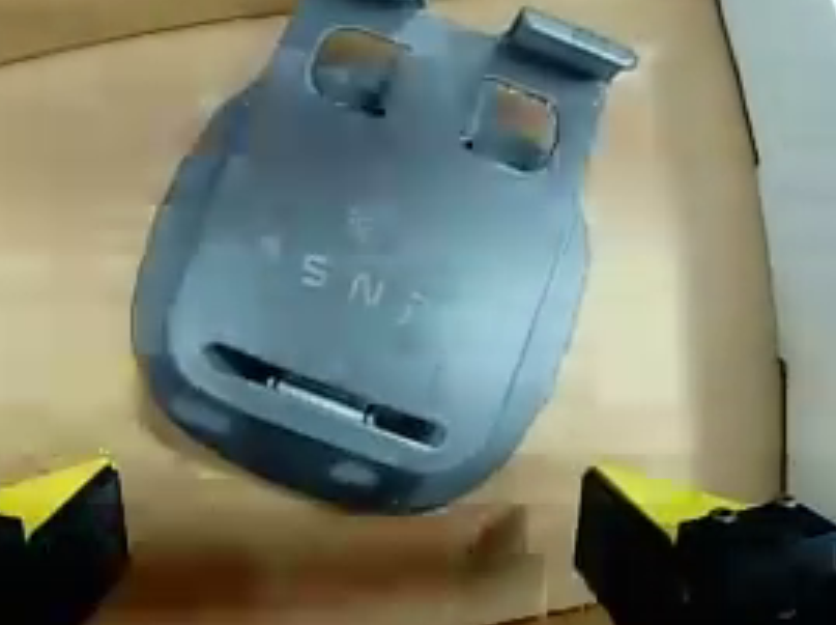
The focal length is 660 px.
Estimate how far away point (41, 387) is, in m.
0.120
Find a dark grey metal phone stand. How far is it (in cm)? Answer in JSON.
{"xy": [368, 290], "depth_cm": 10.2}
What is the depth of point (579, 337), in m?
0.121
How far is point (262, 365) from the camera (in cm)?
10.5
